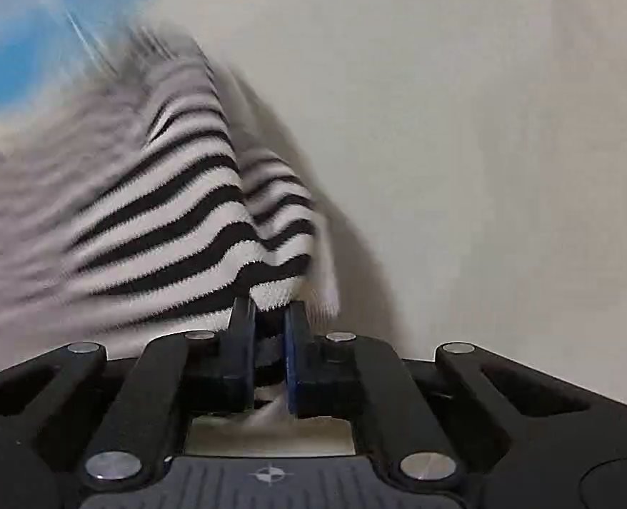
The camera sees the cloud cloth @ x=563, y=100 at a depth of 26.0 centimetres.
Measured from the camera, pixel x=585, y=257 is 22.7 centimetres away.
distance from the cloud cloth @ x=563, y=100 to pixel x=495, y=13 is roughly 7.9 centimetres
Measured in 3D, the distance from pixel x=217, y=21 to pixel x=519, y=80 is 23.3 centimetres.
